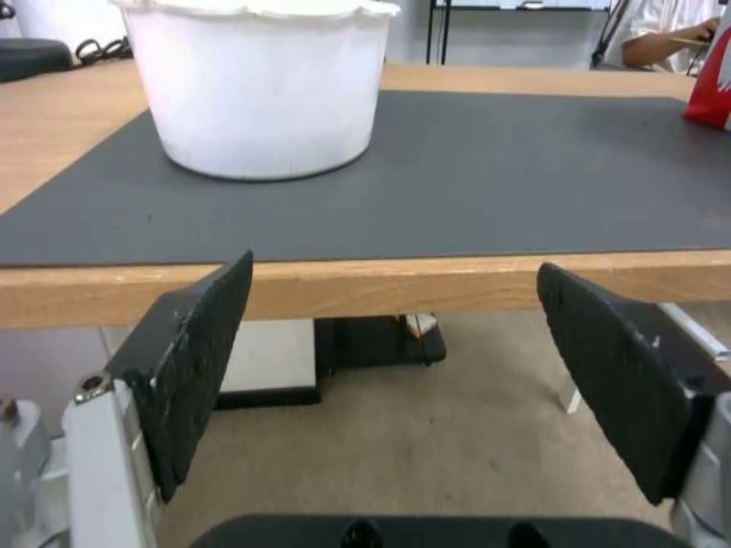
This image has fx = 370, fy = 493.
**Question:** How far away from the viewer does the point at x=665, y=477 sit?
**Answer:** approx. 77 millimeters

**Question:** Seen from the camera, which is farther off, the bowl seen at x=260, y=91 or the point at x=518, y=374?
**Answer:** the point at x=518, y=374

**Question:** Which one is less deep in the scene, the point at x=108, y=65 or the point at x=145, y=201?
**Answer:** the point at x=145, y=201

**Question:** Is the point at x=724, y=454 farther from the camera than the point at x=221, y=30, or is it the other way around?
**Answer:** the point at x=221, y=30

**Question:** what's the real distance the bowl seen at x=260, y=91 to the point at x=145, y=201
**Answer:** approx. 102 millimeters

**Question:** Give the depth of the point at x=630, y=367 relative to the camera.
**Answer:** approx. 85 millimeters

